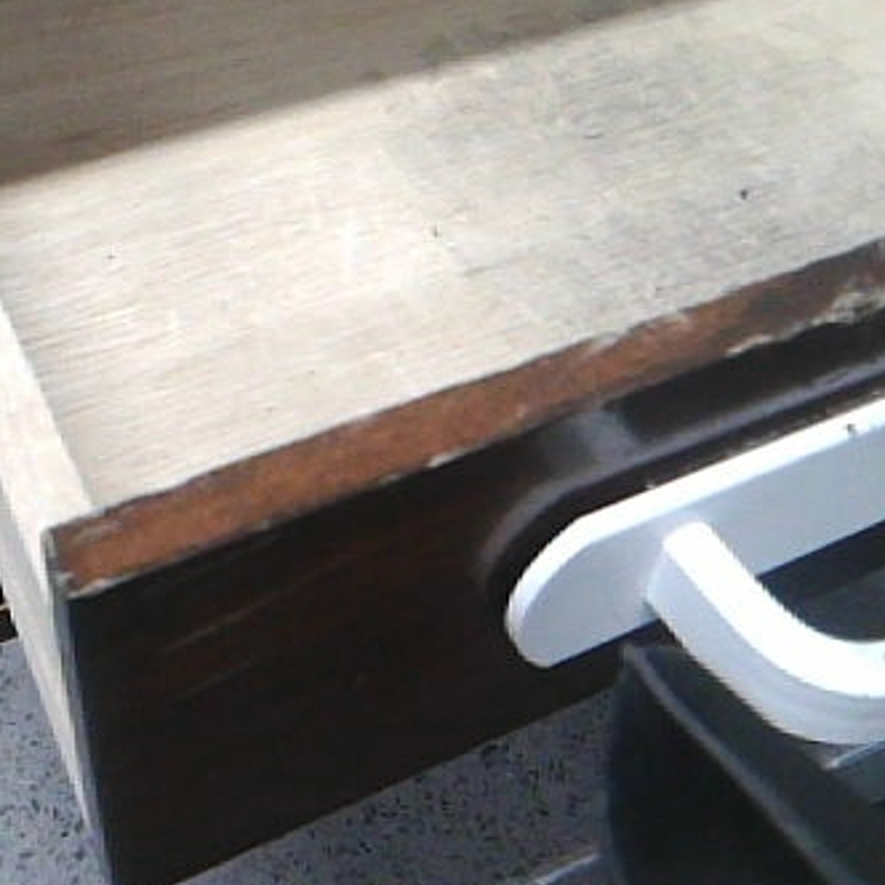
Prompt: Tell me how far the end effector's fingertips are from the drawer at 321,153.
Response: 19.8 cm.

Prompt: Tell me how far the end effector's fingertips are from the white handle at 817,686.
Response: 7.4 cm.

